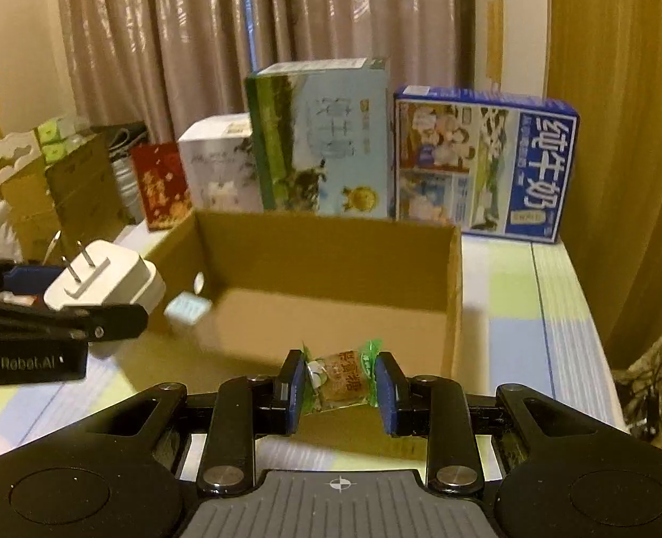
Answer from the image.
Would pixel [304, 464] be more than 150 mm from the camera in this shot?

yep

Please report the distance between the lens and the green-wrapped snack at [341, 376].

118 mm

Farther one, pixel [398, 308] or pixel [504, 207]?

pixel [504, 207]

